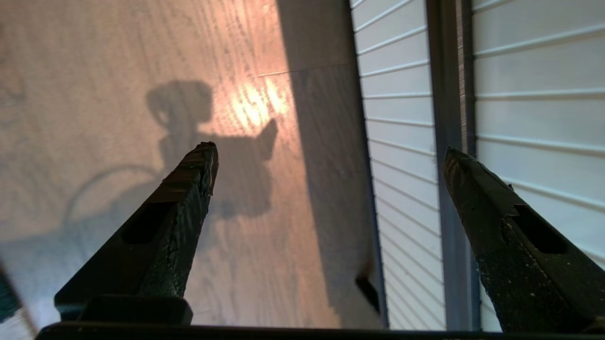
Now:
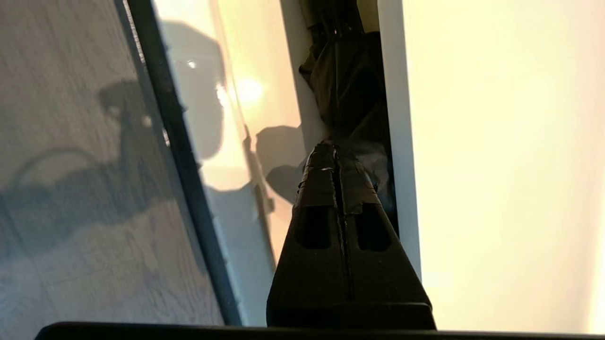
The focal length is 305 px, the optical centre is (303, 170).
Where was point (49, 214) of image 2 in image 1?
hidden
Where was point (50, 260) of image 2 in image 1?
hidden
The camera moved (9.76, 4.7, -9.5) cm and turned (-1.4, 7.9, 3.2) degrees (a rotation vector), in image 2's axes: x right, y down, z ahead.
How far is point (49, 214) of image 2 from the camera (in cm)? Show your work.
Same point in image 1: hidden, so can't triangulate
Depth by eye: about 46.3 cm
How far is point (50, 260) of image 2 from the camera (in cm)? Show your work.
Same point in image 1: hidden, so can't triangulate
Depth by eye: about 47.7 cm
